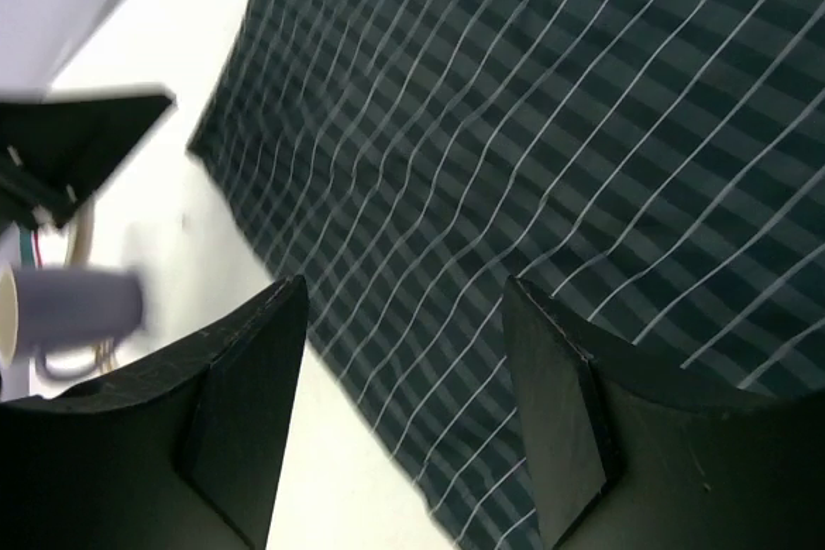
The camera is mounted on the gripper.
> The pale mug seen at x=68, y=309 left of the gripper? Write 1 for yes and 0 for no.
1
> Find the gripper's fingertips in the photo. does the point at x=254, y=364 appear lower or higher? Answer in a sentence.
The point at x=254, y=364 is lower in the photo.
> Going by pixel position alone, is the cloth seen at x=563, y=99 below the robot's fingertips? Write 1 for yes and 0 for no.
0.
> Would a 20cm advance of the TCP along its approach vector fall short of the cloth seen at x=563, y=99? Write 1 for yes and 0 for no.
0
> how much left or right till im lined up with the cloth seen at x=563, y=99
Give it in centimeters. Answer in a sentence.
The left/right displacement of the cloth seen at x=563, y=99 relative to the tool tip is 6.6cm right.
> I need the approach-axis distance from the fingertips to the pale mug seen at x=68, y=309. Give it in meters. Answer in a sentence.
Counting only the direction the gripper points, the pale mug seen at x=68, y=309 is ahead of the jaw tips by 0.155m.
